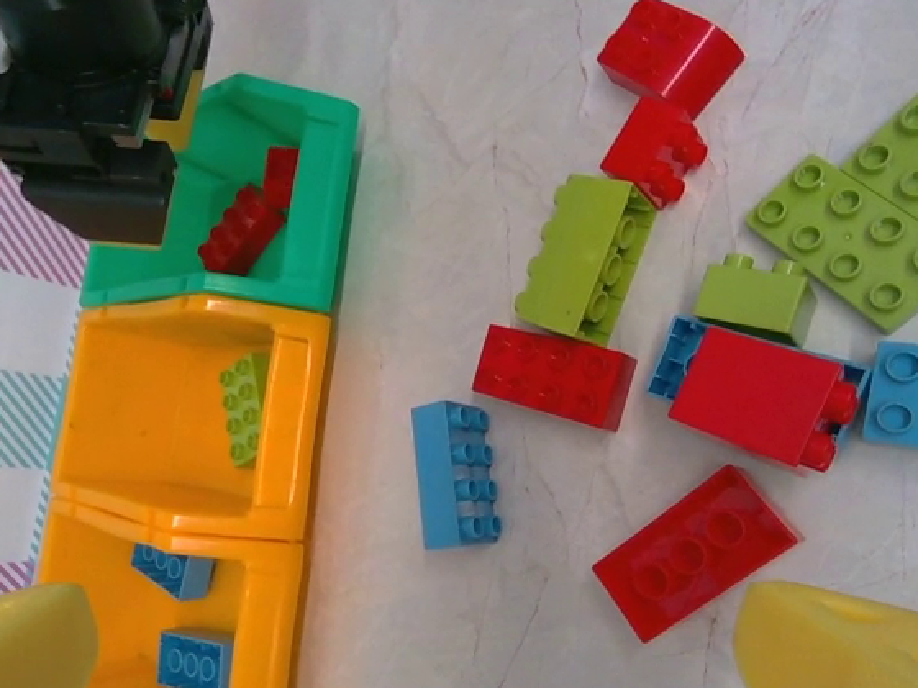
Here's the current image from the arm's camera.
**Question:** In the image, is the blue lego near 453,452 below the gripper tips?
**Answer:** Nope

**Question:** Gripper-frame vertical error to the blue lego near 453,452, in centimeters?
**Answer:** 8.2 centimeters down

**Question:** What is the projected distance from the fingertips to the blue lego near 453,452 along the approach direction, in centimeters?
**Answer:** 16.9 centimeters

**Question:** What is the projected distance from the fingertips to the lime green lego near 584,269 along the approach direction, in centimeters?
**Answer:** 17.8 centimeters

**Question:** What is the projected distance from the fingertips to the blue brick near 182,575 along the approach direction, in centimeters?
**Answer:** 23.1 centimeters

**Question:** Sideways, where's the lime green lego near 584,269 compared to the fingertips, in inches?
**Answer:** 2.7 inches right

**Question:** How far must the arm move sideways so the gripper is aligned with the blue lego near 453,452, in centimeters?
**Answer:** 1.9 centimeters right

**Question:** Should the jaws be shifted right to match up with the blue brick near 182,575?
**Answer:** Nope

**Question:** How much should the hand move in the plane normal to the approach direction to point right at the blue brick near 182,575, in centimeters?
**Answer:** 13.9 centimeters left, 21.1 centimeters down

